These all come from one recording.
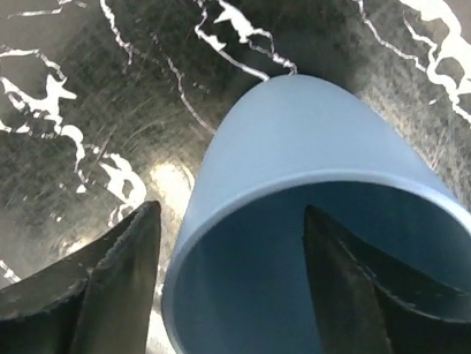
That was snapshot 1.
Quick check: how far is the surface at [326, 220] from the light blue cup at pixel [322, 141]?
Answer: 2.8 cm
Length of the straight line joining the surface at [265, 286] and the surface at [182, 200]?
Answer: 7.4 cm
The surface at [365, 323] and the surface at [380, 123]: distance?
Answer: 6.7 cm
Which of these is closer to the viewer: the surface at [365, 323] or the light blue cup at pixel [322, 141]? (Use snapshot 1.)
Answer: the surface at [365, 323]
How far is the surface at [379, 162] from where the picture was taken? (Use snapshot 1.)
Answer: 9.7 cm
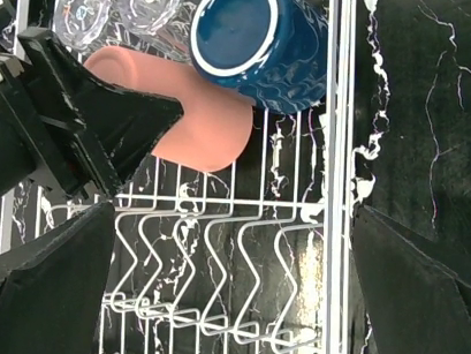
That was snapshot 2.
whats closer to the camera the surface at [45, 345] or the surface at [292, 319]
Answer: the surface at [45, 345]
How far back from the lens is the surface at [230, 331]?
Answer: 40.5 cm
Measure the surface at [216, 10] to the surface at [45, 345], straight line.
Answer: 26.0 cm
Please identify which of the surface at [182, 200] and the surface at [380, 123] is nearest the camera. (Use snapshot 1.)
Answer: the surface at [380, 123]
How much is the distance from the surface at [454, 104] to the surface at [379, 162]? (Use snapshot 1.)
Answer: 11.4 cm
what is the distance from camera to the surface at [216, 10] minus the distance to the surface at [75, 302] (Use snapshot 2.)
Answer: 19.3 cm
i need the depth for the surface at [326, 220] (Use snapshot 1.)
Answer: 12.5 cm
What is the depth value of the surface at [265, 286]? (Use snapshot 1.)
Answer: 15.8 cm
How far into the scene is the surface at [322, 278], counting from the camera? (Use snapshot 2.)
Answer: 37.3 cm
